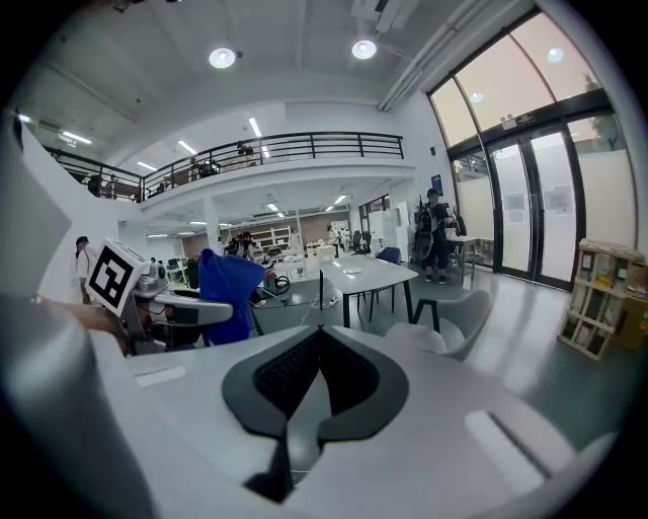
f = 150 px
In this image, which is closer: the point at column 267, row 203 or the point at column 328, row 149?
the point at column 328, row 149

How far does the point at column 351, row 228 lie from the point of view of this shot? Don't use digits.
twenty-one feet

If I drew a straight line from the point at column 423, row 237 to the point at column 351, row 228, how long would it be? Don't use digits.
fourteen feet

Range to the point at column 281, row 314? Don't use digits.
seven feet

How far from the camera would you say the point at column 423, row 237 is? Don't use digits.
eight feet

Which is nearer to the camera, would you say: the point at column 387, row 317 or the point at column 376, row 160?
the point at column 387, row 317

